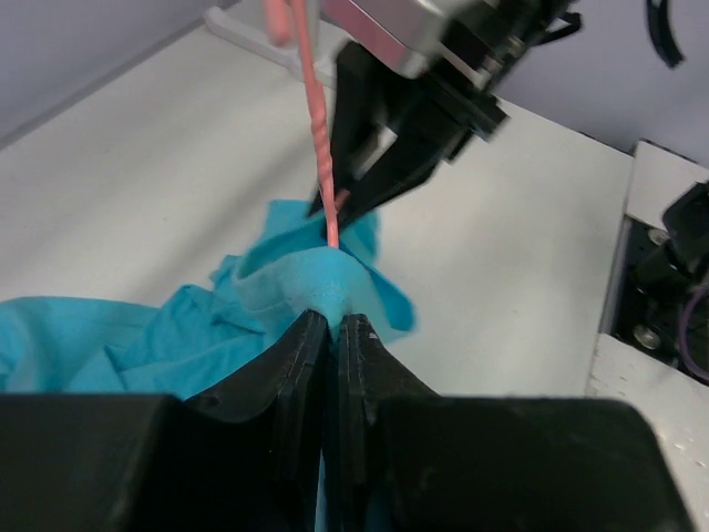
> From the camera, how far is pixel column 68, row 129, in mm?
530 mm
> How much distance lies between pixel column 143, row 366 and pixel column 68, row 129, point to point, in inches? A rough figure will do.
14 in
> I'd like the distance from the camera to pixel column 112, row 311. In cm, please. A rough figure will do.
41 cm
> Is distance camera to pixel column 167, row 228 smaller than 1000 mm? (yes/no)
Yes
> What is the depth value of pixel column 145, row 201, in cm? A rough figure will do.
49 cm
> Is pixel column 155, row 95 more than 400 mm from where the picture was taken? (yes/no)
Yes
